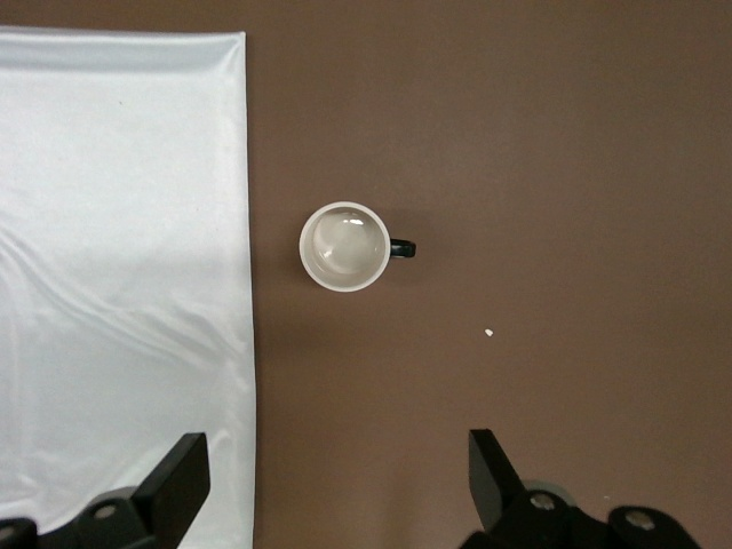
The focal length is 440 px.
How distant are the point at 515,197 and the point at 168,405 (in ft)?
1.69

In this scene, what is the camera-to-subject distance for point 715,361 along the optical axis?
575 mm

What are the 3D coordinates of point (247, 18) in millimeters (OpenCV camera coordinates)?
(-140, -297, 506)

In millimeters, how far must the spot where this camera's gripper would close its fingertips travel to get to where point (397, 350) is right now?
409

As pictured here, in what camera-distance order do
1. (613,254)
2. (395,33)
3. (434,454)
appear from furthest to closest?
(434,454), (613,254), (395,33)

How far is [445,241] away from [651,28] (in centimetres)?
34.2

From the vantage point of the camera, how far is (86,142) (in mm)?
524

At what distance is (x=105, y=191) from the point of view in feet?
1.75

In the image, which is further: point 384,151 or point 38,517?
point 38,517

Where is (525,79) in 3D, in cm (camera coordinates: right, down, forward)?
(18.5, -23.2, 51.9)

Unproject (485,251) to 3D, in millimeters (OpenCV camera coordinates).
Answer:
(145, -31, 550)

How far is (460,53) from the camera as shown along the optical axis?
514mm

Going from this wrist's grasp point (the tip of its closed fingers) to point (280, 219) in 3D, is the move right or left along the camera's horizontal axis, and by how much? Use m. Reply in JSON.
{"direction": "left", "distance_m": 0.097}

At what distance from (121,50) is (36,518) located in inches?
24.44

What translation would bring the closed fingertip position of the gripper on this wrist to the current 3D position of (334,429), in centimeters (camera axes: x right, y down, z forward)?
(-3.4, 14.3, 42.1)

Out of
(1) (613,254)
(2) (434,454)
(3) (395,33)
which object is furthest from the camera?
(2) (434,454)

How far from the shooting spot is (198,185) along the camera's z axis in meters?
0.53

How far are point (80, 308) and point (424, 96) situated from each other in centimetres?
50.0

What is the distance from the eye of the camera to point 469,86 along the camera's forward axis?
52.0cm

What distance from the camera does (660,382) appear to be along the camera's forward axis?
578mm

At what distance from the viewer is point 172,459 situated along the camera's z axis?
12.9cm

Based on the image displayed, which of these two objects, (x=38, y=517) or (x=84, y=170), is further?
(x=38, y=517)

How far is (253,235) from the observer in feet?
1.79

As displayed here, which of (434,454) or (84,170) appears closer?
(84,170)

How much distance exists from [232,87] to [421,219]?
0.890 feet

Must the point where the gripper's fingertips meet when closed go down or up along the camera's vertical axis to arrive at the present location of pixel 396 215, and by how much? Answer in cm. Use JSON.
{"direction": "up", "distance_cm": 13.4}

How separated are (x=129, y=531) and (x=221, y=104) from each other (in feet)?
1.67
